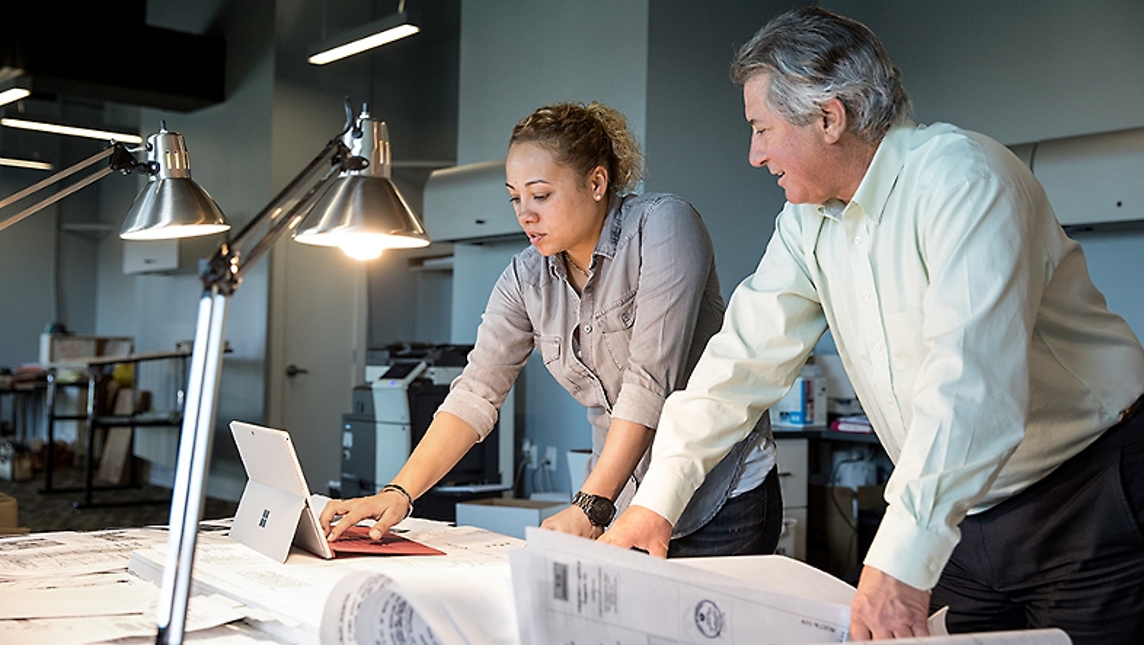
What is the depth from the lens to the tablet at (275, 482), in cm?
158.2
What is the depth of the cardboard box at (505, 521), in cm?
363.7
